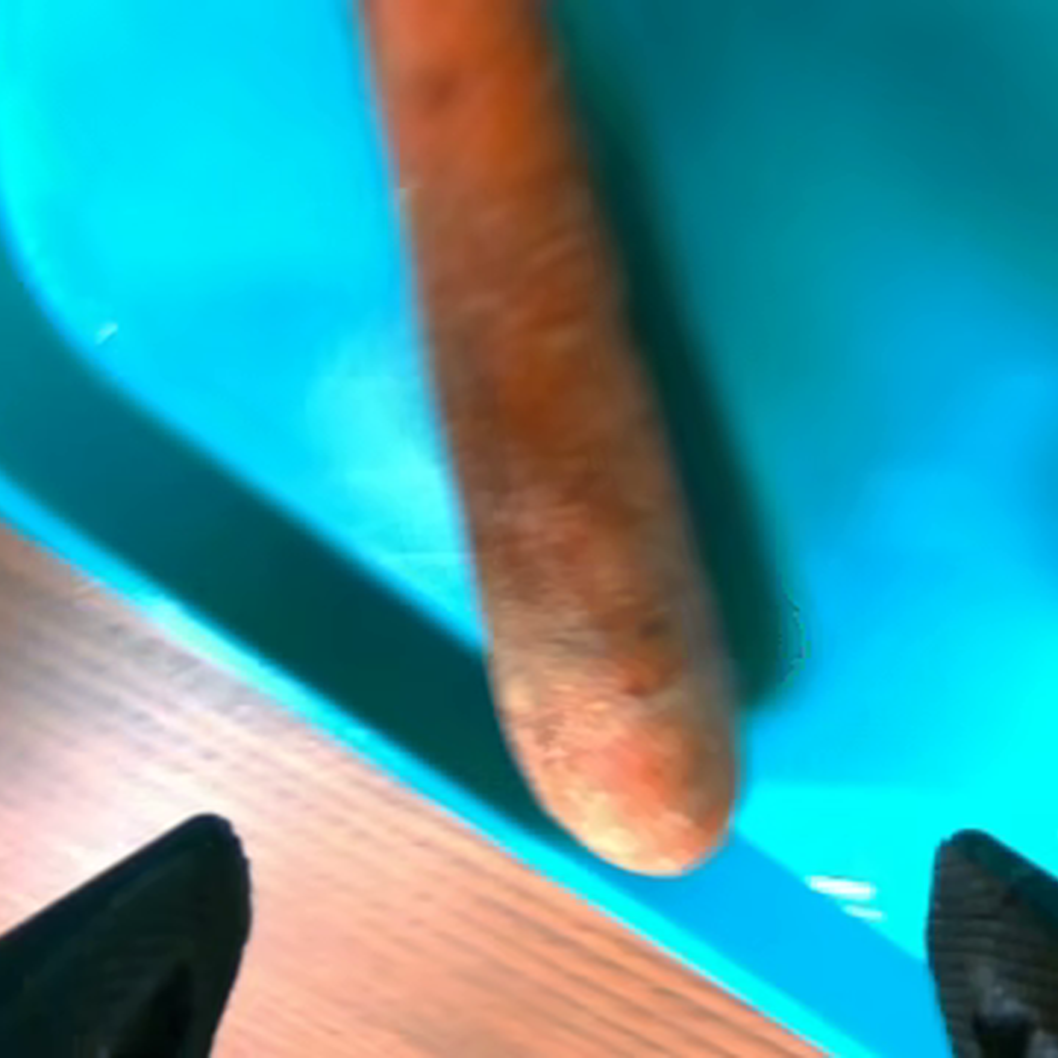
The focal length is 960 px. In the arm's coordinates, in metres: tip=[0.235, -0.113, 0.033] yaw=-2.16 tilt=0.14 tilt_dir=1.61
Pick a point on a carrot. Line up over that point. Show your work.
Carrot: at (609, 665)
Where the gripper would land: (602, 734)
Gap right in the picture ~ 0.000 m
Gap up in the picture ~ 0.009 m
Picture right, in the arm's axes = (cos(yaw), sin(yaw)) = (cos(-2.16), sin(-2.16)) = (-0.556, -0.831)
Picture up, in the arm's axes = (-sin(yaw), cos(yaw)) = (0.831, -0.556)
Move = gap right * picture right + gap up * picture up = 0.000 * (-0.556, -0.831) + 0.009 * (0.831, -0.556) = (0.007, -0.005) m
New position = tip + move = (0.235, -0.113) + (0.007, -0.005) = (0.242, -0.118) m
Distance to move = sqrt(0.007**2 + (-0.005)**2) = 0.009 m
Lined up before moving (within 0.02 m)? 0.009 < 0.02, so yes
